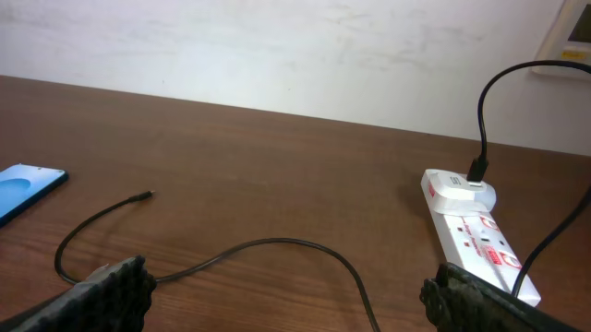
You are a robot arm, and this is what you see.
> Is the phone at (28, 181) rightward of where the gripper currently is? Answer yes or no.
no
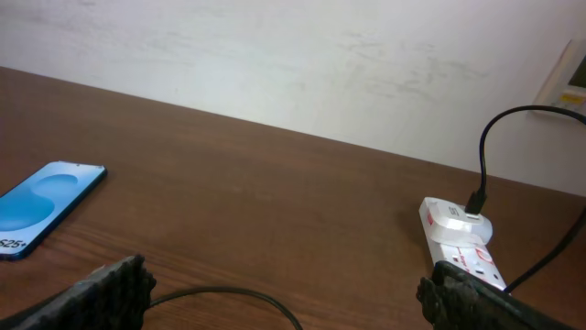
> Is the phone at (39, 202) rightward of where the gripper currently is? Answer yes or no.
no
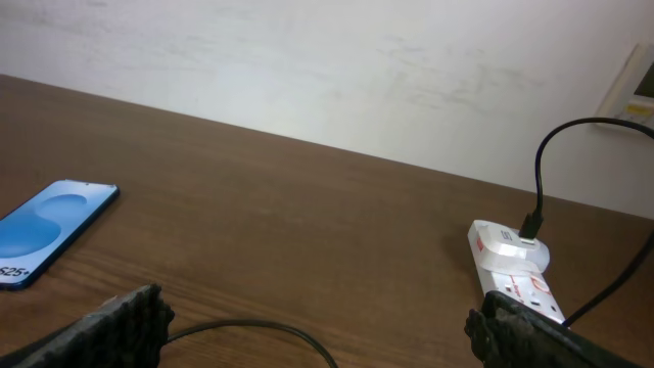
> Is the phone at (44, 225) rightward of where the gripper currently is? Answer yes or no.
no
